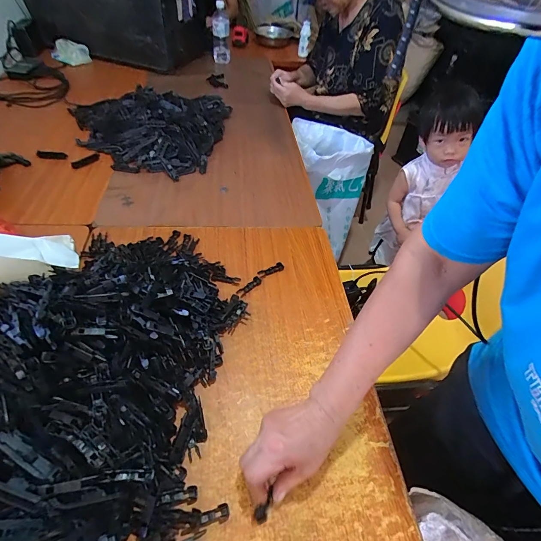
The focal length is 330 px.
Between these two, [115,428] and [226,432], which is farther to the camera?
[226,432]

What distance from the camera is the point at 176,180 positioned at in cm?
81.8

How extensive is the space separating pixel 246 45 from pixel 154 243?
5.209 ft

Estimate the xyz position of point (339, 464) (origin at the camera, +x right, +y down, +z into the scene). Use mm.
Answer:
(91, 257, 431)

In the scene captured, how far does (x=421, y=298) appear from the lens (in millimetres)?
370

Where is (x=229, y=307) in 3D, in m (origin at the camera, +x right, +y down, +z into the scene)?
(-0.070, 0.062, 0.556)

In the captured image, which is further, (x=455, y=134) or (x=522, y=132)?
(x=455, y=134)

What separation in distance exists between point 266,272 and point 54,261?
351 mm

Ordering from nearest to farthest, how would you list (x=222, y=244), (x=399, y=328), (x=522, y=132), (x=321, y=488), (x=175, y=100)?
(x=522, y=132), (x=399, y=328), (x=321, y=488), (x=222, y=244), (x=175, y=100)

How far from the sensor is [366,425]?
46.7 centimetres

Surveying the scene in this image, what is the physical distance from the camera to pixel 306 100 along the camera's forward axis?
117.0cm

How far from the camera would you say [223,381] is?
0.491 m

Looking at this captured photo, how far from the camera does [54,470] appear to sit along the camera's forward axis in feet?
1.104

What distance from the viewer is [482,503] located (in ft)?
1.537

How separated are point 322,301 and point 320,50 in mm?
1197

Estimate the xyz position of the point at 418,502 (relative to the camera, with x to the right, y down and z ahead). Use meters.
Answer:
(0.205, 0.321, 0.452)

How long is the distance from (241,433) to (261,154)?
2.568 feet

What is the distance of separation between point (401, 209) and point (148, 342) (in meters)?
0.881

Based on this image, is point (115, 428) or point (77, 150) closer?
point (115, 428)

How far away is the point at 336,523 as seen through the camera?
0.391m

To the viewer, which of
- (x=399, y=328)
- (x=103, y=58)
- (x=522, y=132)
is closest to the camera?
(x=522, y=132)

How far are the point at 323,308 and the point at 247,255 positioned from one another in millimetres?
187

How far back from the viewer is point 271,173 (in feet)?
3.013
